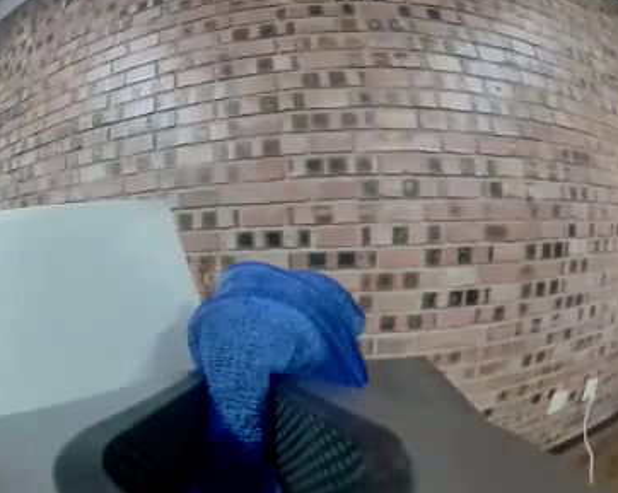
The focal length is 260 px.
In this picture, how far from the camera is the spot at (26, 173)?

58.3cm

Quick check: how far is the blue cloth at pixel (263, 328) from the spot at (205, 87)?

76.3cm

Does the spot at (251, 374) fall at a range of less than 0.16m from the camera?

Yep

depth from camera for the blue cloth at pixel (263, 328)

10.0cm

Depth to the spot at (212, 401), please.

8.8cm

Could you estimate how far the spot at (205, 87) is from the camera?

62.2cm

